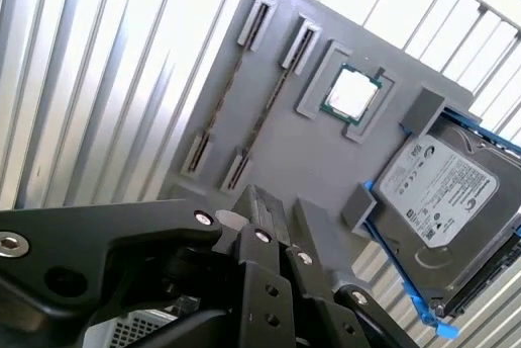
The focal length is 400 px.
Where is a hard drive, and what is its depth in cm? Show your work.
Location: (456, 194)
Edges: (404, 272), (503, 149)
Size in pixels = √((503 − 404)² + (272 − 149)²) = 158 px
True size ≈ 9.9 cm
Depth = focal length × true size / size in pixels = 400 × 9.9 / 158 = 25.1 cm
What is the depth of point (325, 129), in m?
0.33
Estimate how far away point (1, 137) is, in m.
0.34
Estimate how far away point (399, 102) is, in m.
0.32
